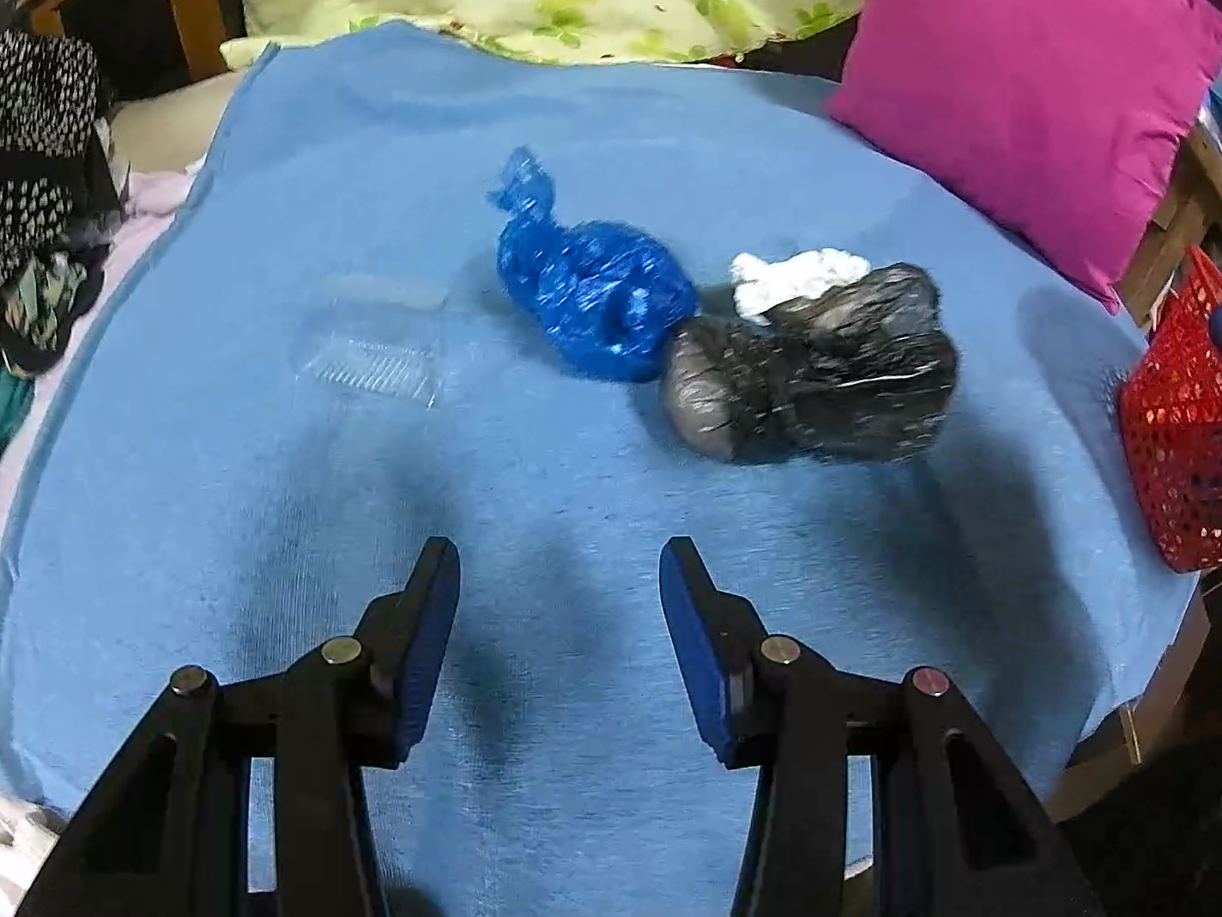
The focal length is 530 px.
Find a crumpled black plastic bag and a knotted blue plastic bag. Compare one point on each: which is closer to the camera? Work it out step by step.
Crumpled black plastic bag: at (823, 376), depth ≈ 17.0 cm
Knotted blue plastic bag: at (590, 290), depth ≈ 20.7 cm
Comparison: 17.0 < 20.7
Closer: crumpled black plastic bag
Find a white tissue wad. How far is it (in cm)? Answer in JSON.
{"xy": [797, 274], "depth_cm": 23.0}
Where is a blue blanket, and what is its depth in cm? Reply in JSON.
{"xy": [298, 513], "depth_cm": 21.0}
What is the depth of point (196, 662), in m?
0.17
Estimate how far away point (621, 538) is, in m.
0.20
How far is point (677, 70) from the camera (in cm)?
55.7
